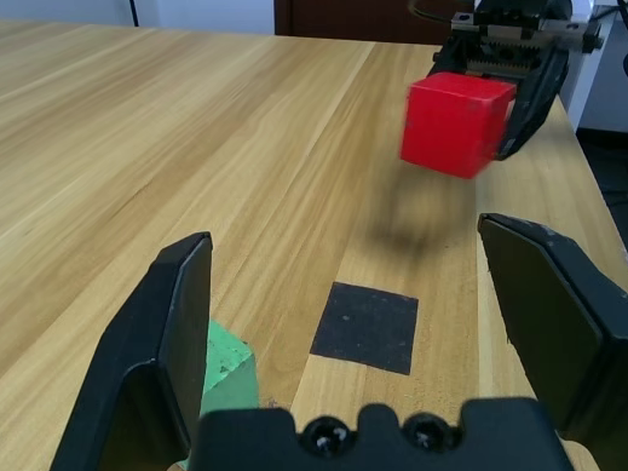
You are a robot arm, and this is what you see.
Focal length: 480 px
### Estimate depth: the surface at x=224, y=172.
379 mm

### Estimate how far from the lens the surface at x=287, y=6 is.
1886 mm

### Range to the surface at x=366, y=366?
233 mm

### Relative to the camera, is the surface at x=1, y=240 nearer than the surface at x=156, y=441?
no

